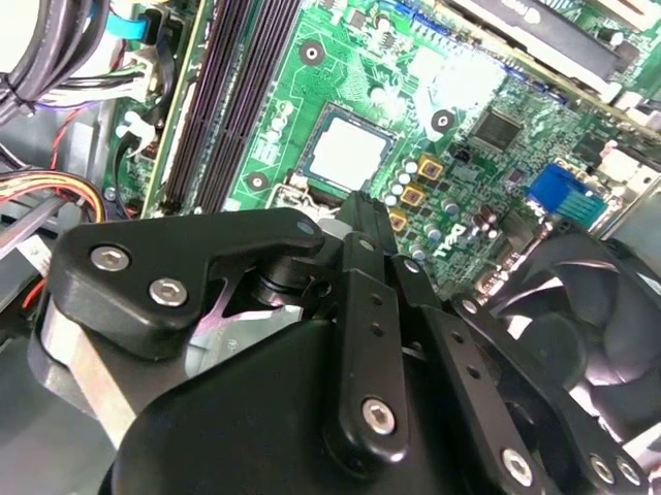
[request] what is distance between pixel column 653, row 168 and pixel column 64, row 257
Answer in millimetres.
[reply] Around 238 millimeters.
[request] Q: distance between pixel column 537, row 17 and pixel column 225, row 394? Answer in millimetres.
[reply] Around 138 millimeters.
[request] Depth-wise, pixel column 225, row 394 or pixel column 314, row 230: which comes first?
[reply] Pixel column 225, row 394.
